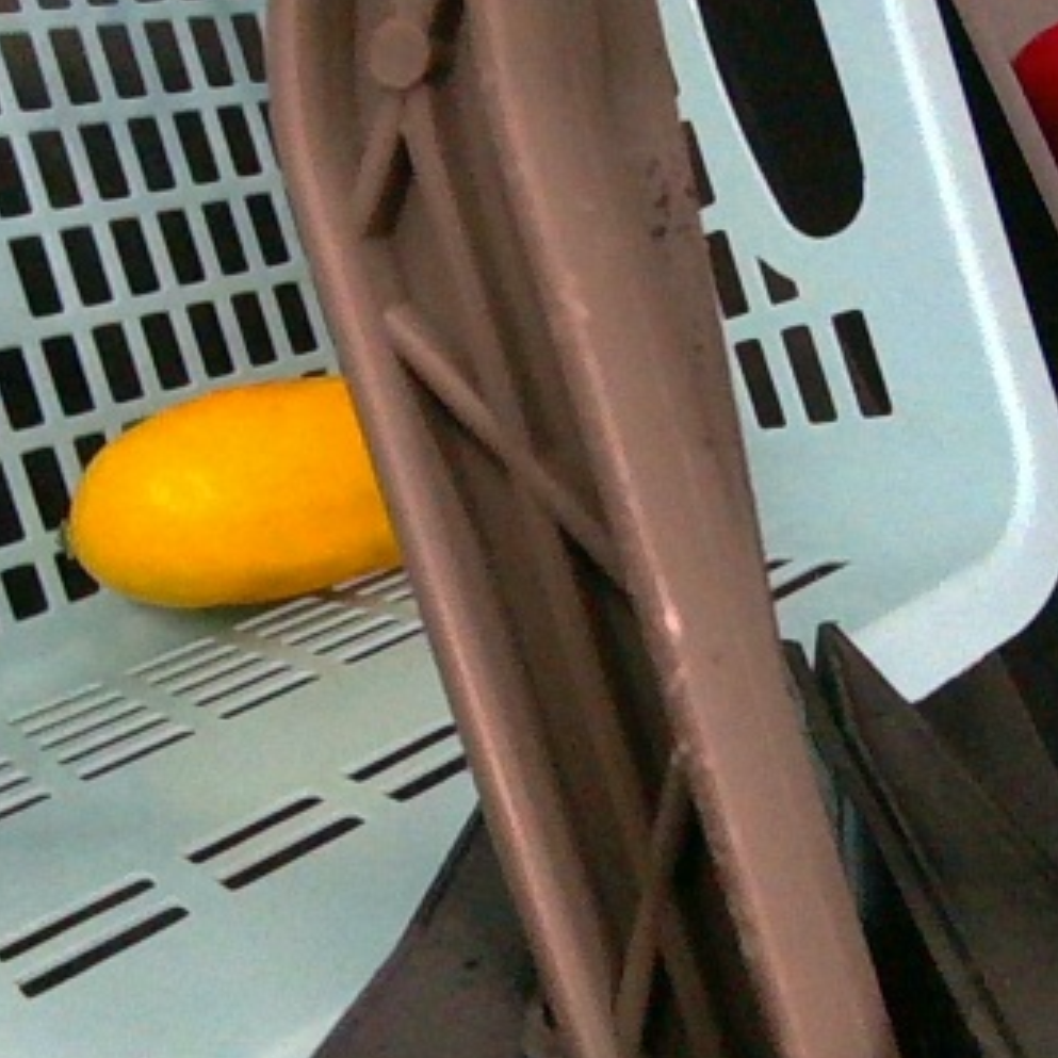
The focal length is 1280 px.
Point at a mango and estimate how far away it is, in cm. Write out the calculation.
Location: (231, 490)
Endpoints: (191, 400), (251, 606)
Span in the image = sqrt((251 - 191)**2 + (606 - 400)**2) = 215 px
Physical span ~ 5.1 cm
Depth = focal length * physical span / span in the image = 1280 * 5.1 / 215 = 30.4 cm
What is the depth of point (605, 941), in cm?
6.5
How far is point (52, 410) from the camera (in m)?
0.329
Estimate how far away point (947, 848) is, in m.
0.074
